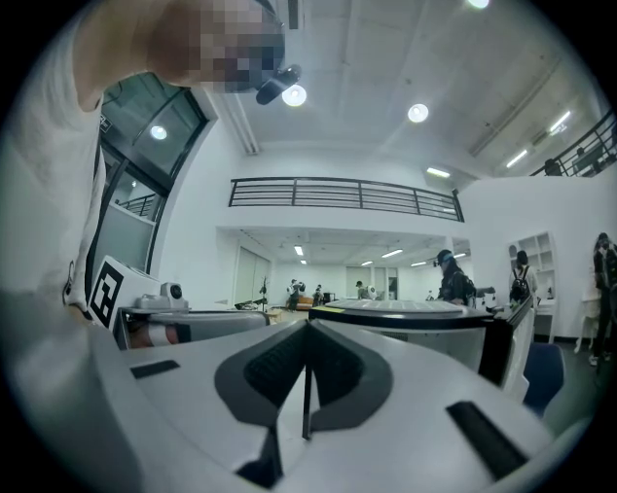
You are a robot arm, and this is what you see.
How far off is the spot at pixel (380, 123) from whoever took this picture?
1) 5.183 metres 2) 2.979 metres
2) 2.979 metres
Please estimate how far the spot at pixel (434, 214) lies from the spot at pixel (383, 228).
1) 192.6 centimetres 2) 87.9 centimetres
1) 192.6 centimetres
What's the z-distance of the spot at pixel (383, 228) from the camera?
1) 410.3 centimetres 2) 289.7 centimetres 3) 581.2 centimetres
2) 289.7 centimetres
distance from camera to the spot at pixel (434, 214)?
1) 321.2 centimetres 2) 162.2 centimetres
1) 321.2 centimetres
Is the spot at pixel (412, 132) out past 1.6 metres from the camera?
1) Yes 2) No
1) Yes
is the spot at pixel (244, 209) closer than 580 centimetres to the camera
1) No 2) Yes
2) Yes
